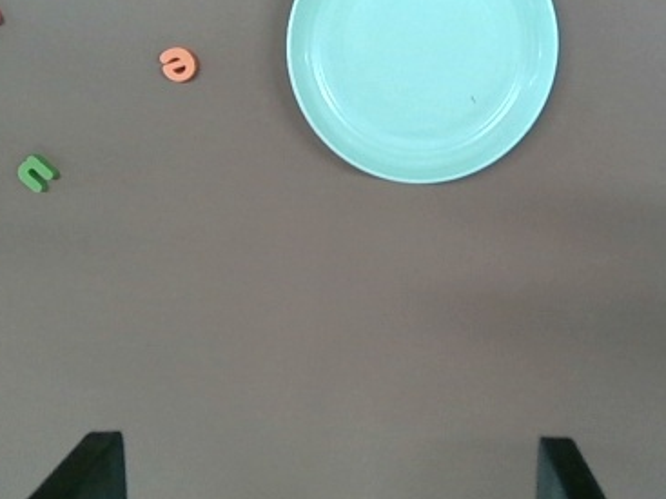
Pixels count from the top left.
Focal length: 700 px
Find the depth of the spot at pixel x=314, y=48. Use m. 0.518 meters
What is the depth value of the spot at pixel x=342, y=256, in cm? 58.3 centimeters
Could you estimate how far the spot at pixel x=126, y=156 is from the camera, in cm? 56.7 centimeters
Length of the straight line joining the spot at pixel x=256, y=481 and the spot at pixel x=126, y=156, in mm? 314 millimeters
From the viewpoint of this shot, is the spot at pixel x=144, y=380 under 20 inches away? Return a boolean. False
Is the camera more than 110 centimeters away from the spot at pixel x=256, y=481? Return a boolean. False
